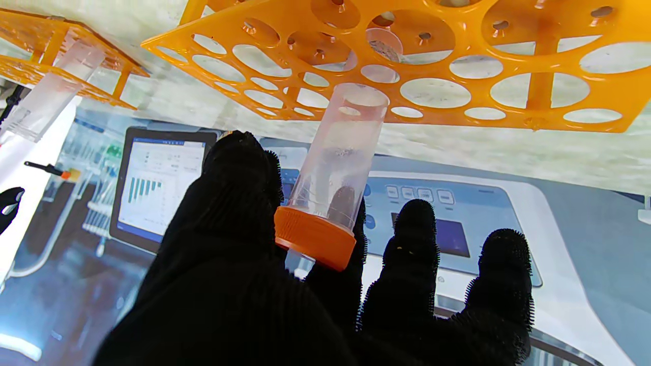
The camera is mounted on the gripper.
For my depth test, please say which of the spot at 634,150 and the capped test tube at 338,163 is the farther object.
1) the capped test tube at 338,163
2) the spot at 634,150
2
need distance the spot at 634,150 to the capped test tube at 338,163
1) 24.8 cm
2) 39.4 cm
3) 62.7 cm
1
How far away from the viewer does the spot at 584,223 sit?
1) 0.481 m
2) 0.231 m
1
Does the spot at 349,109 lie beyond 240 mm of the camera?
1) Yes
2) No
2
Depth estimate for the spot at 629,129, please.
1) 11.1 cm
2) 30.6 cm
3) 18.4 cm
3
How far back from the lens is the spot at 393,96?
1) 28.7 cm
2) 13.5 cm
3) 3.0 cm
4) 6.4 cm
2
